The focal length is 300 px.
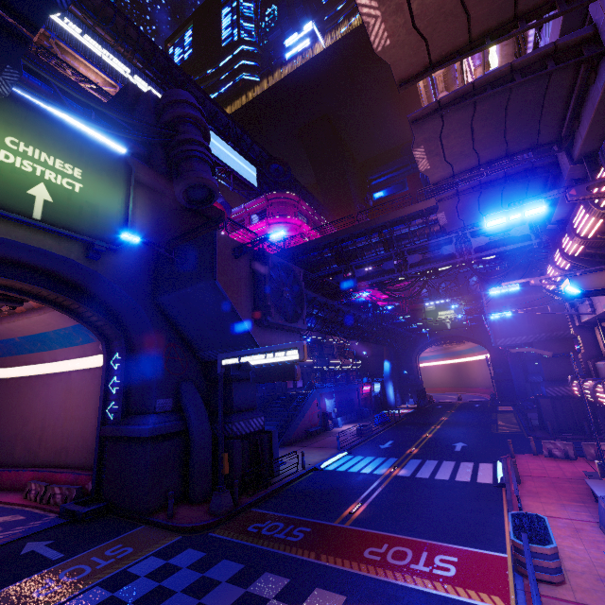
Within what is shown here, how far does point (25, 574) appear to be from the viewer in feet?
34.4

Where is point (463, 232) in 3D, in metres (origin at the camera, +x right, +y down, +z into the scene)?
(13.13, -5.74, 24.64)

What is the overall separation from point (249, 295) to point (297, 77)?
78.3 m

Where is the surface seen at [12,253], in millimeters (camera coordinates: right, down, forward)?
(-12811, -2153, 13375)

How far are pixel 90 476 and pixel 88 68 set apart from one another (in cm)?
3998

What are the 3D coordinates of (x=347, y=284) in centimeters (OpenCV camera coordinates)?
(444, -182, 2992)

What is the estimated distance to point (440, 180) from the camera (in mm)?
11688

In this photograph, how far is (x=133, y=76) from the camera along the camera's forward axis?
118ft

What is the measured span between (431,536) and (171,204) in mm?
21576

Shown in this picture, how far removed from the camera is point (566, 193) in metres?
4.08

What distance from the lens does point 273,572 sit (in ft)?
31.2

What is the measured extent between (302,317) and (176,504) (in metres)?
11.9

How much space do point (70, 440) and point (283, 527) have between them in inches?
654

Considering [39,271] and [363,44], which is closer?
[39,271]

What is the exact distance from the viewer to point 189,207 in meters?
19.2

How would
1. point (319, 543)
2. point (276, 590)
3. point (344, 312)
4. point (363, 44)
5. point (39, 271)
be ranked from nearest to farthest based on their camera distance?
point (276, 590) → point (319, 543) → point (39, 271) → point (344, 312) → point (363, 44)

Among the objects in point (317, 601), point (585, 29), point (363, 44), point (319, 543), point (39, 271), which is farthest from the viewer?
point (363, 44)

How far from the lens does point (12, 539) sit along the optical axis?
1312 cm

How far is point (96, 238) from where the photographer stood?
14570 millimetres

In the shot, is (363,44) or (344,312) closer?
(344,312)

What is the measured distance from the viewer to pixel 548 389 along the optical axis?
25344 mm

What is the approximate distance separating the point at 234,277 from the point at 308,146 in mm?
73636

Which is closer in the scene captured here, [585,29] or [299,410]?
[585,29]
